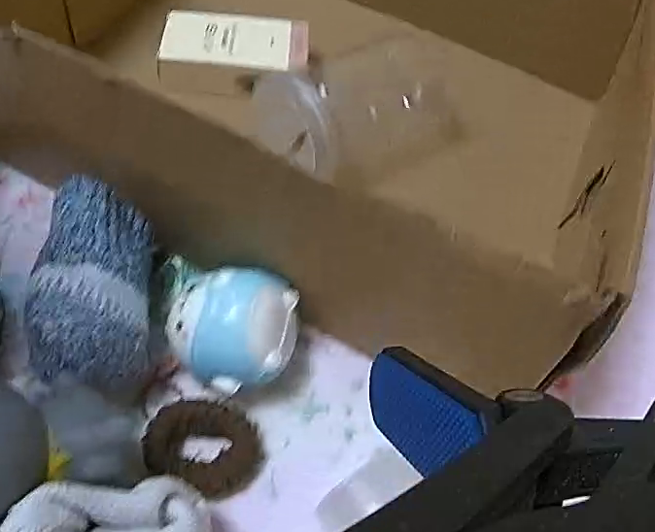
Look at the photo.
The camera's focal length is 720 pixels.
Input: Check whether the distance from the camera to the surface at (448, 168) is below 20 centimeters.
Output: No
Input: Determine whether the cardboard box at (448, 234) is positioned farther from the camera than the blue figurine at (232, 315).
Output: No
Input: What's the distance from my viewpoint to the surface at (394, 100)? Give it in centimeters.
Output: Approx. 38.3 centimeters
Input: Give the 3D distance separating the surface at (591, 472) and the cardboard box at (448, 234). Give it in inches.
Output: Approx. 5.0 inches
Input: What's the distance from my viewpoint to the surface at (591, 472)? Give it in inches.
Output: Approx. 3.6 inches
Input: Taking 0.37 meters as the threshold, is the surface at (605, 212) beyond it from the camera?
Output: No
